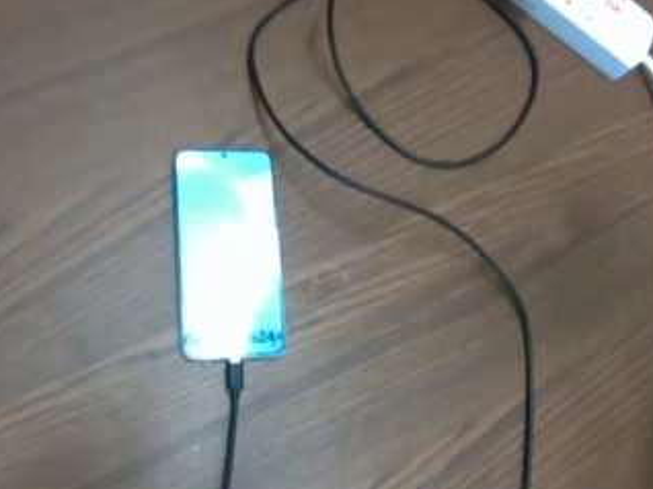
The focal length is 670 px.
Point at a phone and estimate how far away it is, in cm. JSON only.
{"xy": [228, 237], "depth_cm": 49.5}
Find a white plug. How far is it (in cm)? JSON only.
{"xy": [575, 15], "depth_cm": 57.1}
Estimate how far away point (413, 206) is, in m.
0.537
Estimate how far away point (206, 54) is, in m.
0.524
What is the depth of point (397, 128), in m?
0.547
